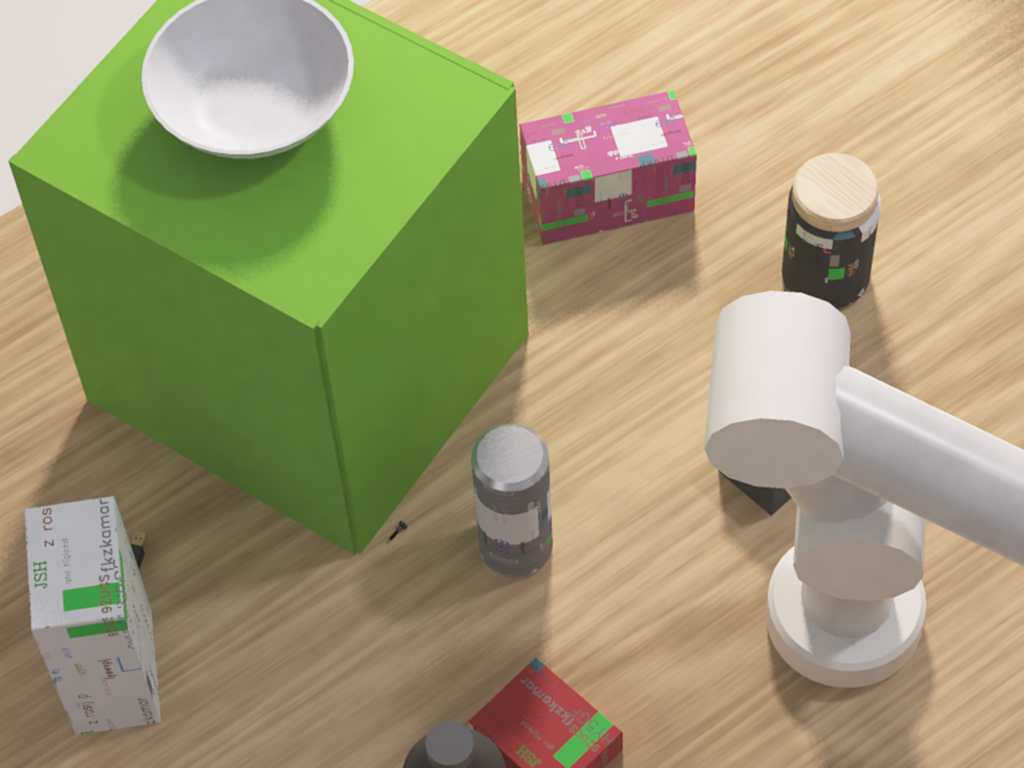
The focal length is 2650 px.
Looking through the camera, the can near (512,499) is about 1.8 metres away.
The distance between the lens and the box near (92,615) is 1.7 metres.
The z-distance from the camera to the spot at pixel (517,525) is 1.8 metres.
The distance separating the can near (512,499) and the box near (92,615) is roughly 0.3 metres.
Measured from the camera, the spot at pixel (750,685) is 1.8 metres away.
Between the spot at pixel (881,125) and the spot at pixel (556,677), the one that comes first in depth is the spot at pixel (556,677).
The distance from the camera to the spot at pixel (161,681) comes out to 1.9 metres.
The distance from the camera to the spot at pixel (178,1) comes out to 1.8 metres.
